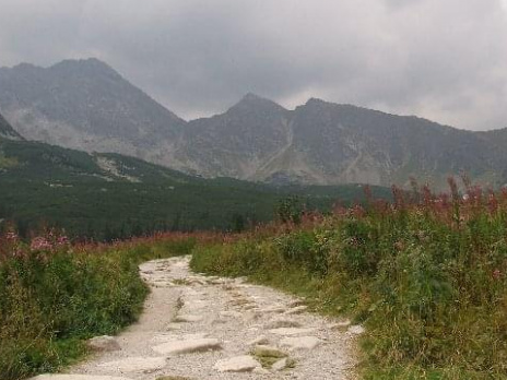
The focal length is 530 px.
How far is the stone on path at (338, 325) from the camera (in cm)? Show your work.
Edges: (327, 327), (350, 324)
Actual size ≈ 33.6 cm
Size in the image = sqrt((350 - 327)^2 + (327 - 324)^2) = 23 px
Depth = focal length * actual size / size in the image = 530 * 33.6 / 23 = 774.3 cm
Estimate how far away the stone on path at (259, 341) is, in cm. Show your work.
Edges: (246, 342), (269, 339)
Actual size ≈ 29.3 cm
Size in the image = sqrt((269 - 246)^2 + (342 - 339)^2) = 23 px
Depth = focal length * actual size / size in the image = 530 * 29.3 / 23 = 675.2 cm
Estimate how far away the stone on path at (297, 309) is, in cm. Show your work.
Edges: (284, 313), (307, 307)
Actual size ≈ 40.4 cm
Size in the image = sqrt((307 - 284)^2 + (313 - 307)^2) = 24 px
Depth = focal length * actual size / size in the image = 530 * 40.4 / 24 = 892.2 cm
